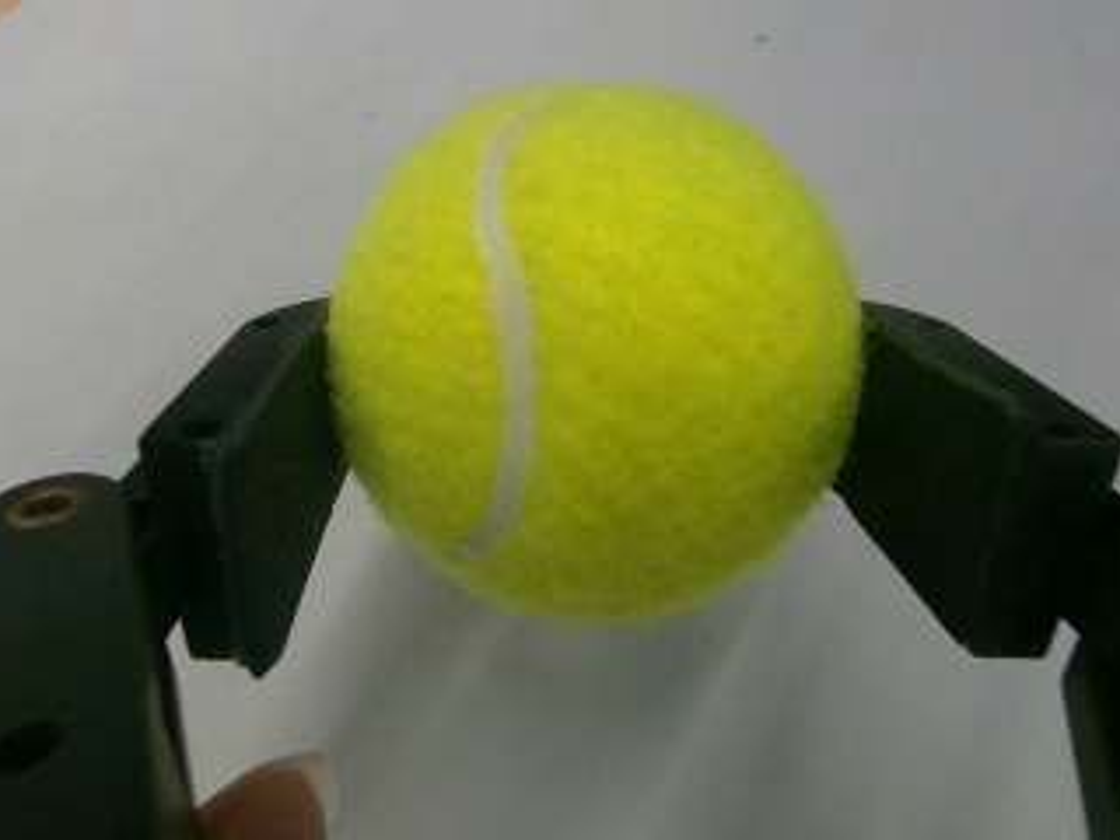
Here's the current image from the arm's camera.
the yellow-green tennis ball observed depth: 81 millimeters
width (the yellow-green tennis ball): 67 millimeters
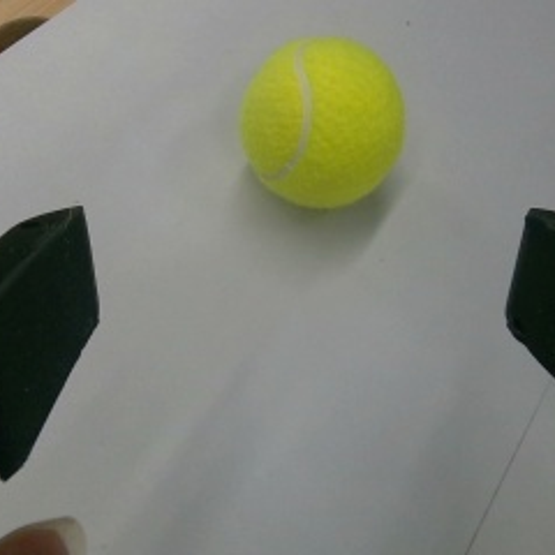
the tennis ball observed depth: 175 millimeters
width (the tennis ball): 61 millimeters
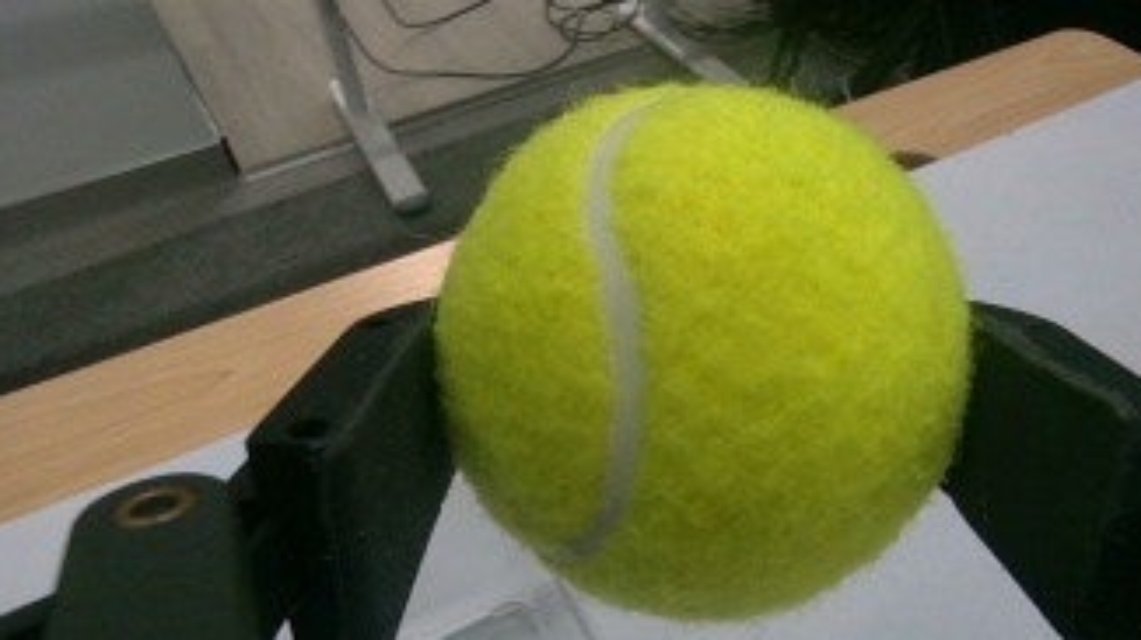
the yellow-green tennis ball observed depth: 80 millimeters
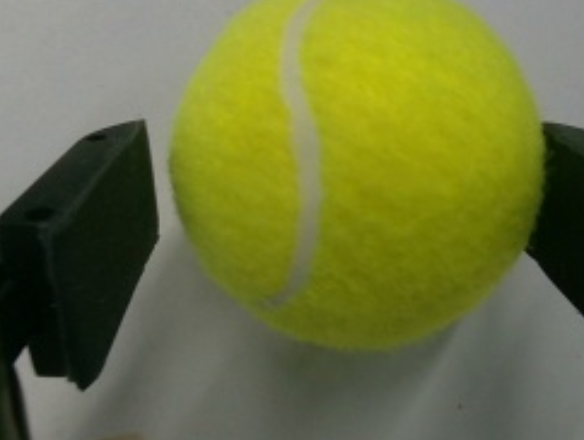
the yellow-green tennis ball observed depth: 69 millimeters
